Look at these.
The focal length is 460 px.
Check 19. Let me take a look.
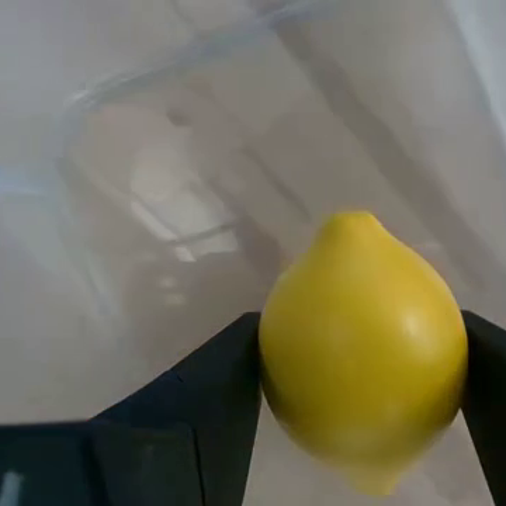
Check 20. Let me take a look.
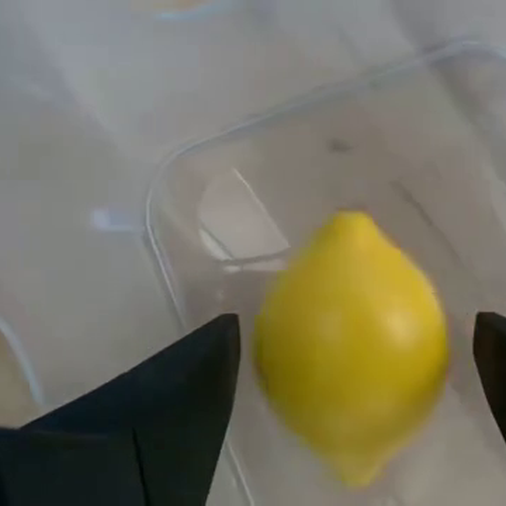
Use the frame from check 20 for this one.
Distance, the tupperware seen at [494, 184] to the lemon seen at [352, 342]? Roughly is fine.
Straight line: 7cm.

